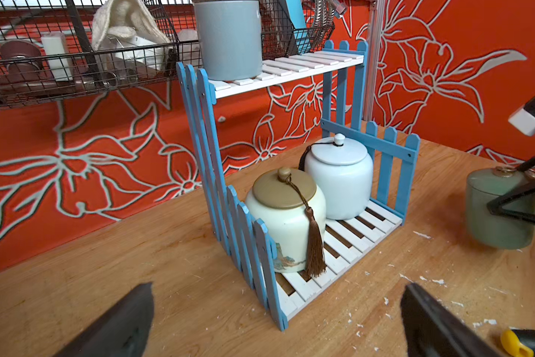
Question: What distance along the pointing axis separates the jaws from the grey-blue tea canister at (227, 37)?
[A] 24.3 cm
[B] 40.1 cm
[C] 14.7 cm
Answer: A

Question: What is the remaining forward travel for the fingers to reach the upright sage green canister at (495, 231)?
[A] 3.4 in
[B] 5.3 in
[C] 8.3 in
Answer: C

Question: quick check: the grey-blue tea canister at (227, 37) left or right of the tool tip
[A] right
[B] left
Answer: B

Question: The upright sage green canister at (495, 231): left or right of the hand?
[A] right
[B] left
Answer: A

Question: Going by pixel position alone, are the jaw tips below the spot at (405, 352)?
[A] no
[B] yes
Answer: A

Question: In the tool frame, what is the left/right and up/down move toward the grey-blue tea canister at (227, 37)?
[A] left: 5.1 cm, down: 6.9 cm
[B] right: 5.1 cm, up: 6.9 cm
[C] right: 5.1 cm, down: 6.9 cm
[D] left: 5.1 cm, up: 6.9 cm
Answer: D

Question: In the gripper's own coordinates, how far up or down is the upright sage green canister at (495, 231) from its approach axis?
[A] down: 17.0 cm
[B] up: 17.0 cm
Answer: A

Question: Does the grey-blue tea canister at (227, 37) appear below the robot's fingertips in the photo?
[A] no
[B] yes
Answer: A

